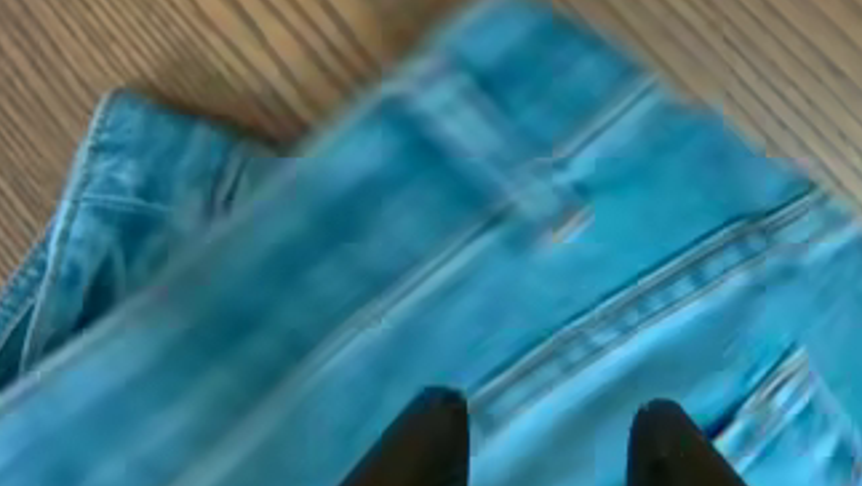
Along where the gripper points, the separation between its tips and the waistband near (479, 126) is 15 cm.
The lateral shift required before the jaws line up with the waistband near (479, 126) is 2 cm to the left.
